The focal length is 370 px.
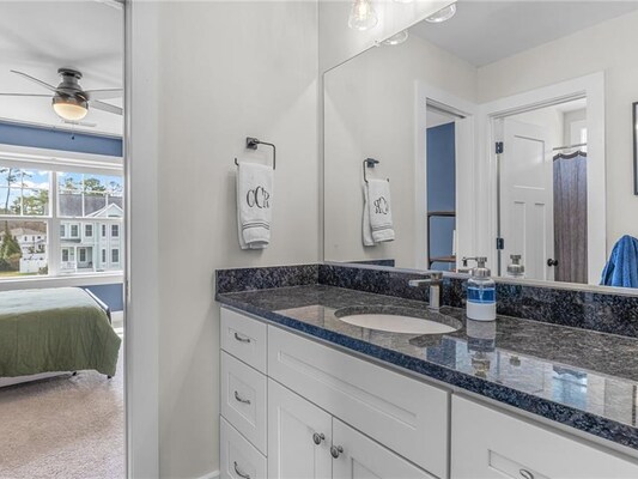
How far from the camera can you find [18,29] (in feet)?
7.28

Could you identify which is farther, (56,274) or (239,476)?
(56,274)

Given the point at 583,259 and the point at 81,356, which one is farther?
the point at 81,356

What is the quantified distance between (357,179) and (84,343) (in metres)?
2.40

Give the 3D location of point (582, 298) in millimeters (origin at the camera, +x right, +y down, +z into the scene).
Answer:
(730, 164, 1053)

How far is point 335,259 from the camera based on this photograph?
6.20 feet

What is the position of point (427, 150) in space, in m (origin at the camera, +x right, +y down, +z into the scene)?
(0.45, -0.37, 1.55)

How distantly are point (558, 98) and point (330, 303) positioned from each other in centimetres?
99

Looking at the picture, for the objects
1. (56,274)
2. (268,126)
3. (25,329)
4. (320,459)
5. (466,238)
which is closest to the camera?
(320,459)

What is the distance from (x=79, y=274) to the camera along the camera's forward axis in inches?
172

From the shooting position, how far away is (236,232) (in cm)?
164

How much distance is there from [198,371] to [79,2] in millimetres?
2100

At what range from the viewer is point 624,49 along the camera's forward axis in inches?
39.6

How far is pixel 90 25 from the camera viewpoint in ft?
7.30

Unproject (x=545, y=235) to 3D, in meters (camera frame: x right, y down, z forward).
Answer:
(0.70, -0.01, 1.17)

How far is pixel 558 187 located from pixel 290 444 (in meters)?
1.15

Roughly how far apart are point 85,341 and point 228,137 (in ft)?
6.99

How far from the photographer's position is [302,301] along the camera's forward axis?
1459 mm

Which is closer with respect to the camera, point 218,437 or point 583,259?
point 583,259

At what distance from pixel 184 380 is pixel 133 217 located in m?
0.70

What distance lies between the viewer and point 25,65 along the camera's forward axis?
2711mm

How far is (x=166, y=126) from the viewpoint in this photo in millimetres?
1452

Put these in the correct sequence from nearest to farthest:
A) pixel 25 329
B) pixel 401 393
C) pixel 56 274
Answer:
pixel 401 393, pixel 25 329, pixel 56 274
